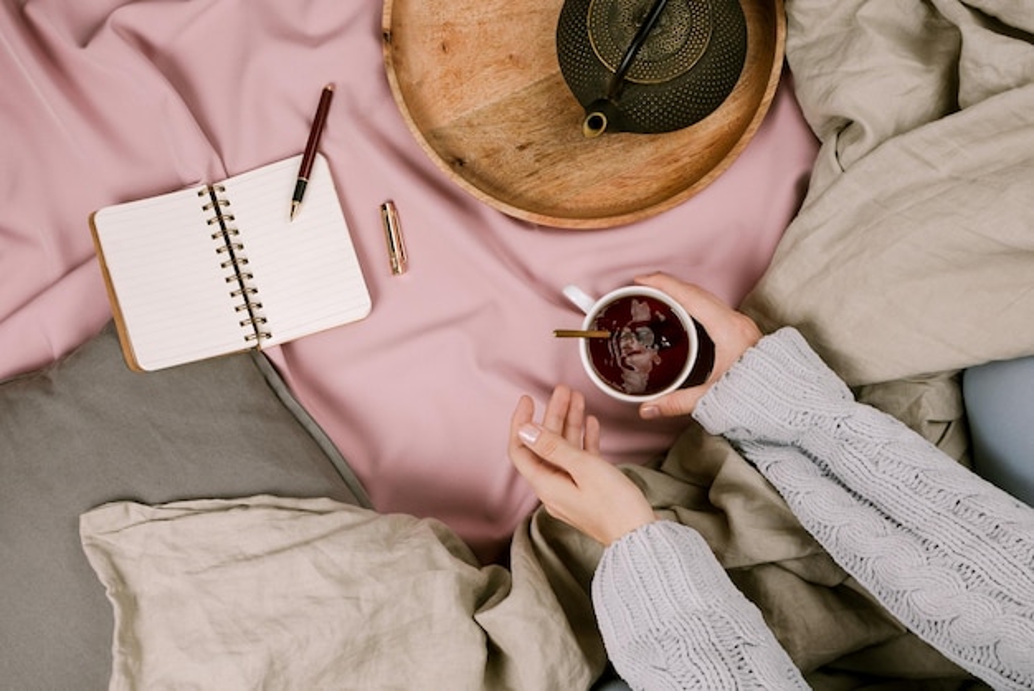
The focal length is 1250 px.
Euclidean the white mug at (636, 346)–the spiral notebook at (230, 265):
34 centimeters
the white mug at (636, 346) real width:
9 centimeters
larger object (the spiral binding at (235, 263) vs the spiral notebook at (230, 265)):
the spiral notebook
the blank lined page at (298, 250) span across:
9 centimeters
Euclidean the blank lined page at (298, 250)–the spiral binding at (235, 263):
5 centimeters
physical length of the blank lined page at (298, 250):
14 centimeters
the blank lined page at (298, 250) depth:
104 centimeters
